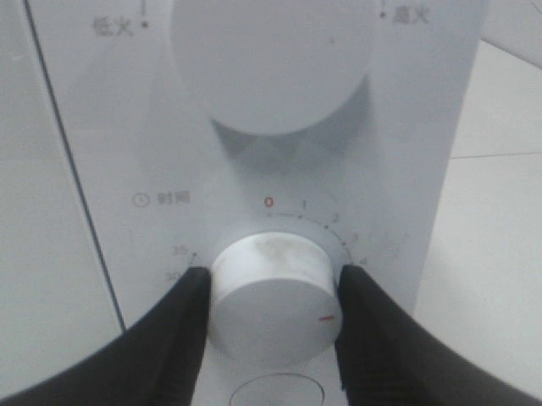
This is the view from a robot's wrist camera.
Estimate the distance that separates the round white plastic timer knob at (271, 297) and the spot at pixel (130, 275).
41 millimetres
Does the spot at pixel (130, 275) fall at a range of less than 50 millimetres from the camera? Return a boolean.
false
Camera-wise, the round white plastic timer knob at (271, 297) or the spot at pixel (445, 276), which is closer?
the round white plastic timer knob at (271, 297)
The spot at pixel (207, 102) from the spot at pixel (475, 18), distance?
59 millimetres
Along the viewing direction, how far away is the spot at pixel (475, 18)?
90 millimetres
